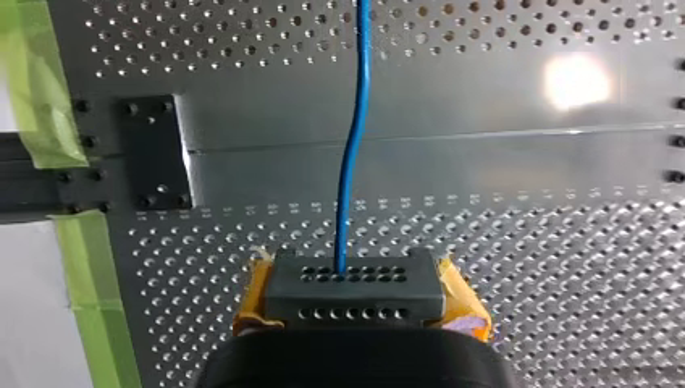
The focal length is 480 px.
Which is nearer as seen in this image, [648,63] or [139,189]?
[648,63]

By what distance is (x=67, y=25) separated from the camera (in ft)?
1.314

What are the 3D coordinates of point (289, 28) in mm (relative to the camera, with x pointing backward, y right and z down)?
(-393, -44, -144)

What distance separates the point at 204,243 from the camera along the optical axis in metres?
0.448

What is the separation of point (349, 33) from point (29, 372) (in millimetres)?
460

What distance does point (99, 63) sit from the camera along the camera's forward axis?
40.8cm

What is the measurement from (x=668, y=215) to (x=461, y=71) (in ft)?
0.720

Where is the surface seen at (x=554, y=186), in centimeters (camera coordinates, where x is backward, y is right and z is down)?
(-41.7, 18.0, -1.8)

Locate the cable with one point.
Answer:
[356, 122]

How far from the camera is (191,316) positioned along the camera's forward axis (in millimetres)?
469

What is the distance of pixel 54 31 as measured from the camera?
15.84 inches

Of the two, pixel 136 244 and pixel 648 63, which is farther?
pixel 136 244

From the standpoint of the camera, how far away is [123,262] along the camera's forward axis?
17.98 inches

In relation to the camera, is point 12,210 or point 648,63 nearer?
point 648,63

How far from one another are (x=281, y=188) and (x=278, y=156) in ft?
0.095

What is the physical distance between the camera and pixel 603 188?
41.6 cm

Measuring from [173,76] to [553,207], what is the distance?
0.342 m

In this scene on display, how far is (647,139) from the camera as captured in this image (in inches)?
15.86
